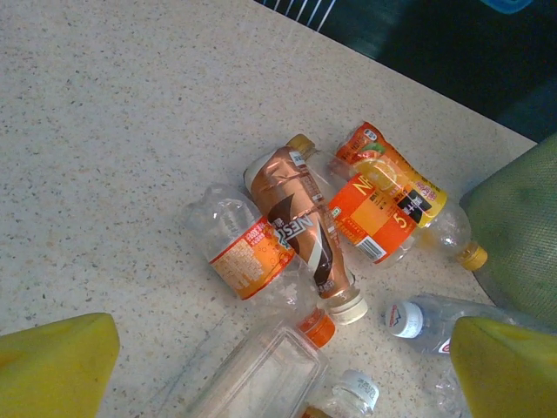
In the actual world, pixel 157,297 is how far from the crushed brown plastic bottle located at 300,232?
roughly 12.6 centimeters
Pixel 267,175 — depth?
roughly 29.2 centimeters
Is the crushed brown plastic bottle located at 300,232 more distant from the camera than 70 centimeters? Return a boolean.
false
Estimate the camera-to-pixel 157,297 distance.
roughly 26.5 centimeters
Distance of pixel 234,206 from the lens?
roughly 25.9 centimeters
